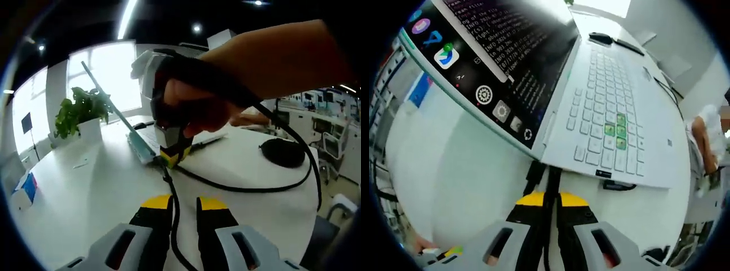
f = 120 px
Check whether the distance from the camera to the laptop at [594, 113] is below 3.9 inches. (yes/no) No.
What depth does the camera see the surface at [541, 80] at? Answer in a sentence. I'd estimate 4.3 inches.
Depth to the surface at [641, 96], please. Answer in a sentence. I'd estimate 6.9 inches.
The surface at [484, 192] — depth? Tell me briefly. 4.7 inches, roughly.
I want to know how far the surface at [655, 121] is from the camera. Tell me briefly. Maybe 6.2 inches.
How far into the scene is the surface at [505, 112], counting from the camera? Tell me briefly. Approximately 3.0 inches.
